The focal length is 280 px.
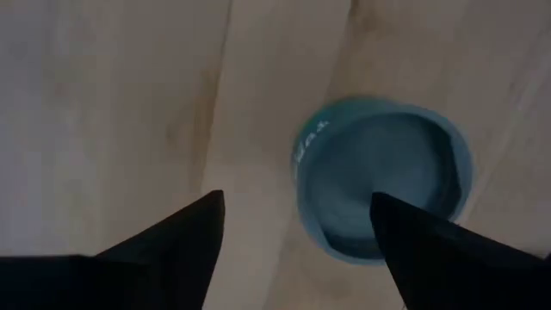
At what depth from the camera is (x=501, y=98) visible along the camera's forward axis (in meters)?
0.134

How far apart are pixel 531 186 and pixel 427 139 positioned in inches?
3.52

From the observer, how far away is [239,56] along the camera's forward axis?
12.0cm

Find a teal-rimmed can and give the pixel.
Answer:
[383,189]

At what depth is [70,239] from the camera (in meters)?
0.144

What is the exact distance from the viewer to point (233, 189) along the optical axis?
141 millimetres

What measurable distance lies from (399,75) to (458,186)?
56mm

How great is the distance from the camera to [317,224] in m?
0.123

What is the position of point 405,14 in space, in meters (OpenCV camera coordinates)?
(0.055, -0.062, 0.119)

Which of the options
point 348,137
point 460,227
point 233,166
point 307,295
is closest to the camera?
point 460,227

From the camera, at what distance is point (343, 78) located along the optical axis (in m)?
0.126

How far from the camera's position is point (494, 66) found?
5.06 inches

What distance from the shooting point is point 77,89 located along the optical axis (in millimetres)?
120

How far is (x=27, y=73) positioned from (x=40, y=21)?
2.3 cm

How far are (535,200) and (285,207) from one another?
14.1cm

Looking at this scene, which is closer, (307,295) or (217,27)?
(217,27)

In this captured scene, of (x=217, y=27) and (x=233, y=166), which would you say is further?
(x=233, y=166)

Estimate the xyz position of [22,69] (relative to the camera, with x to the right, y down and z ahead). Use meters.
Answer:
(-0.107, -0.037, 0.116)
